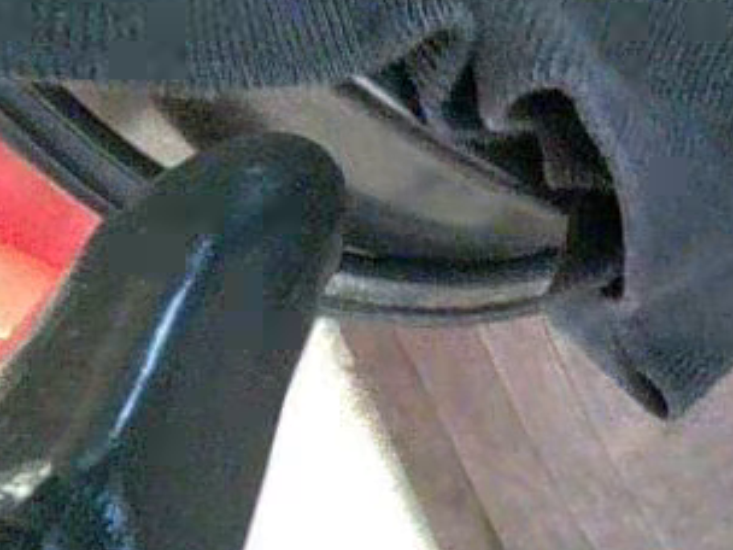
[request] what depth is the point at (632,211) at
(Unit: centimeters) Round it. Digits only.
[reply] 13
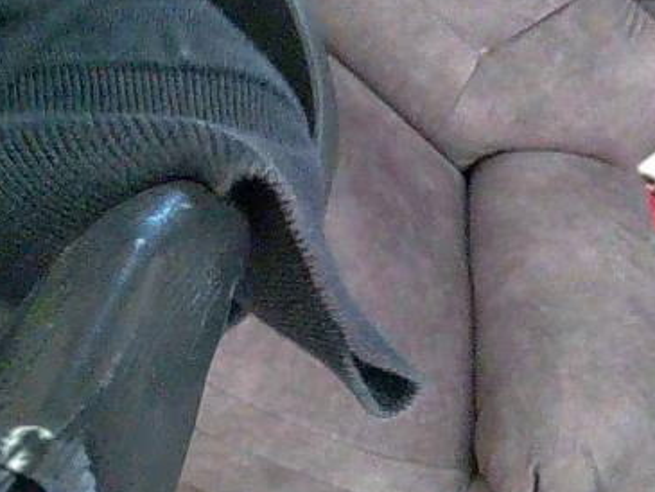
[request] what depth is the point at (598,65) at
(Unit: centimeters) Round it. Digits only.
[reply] 93
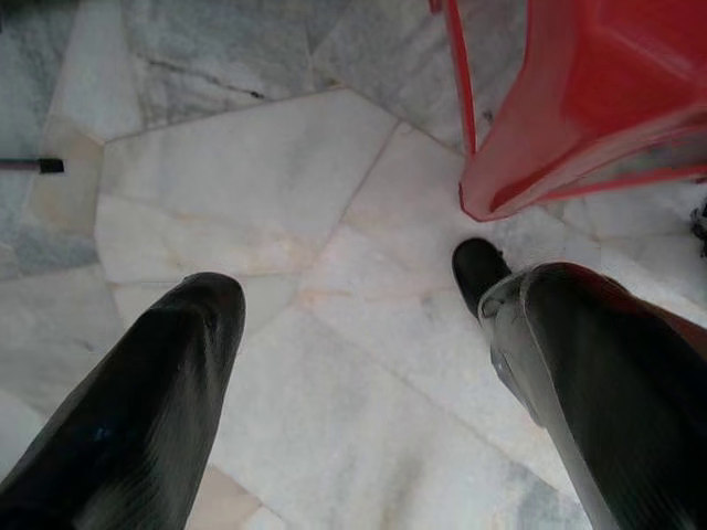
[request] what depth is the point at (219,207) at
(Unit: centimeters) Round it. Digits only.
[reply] 69
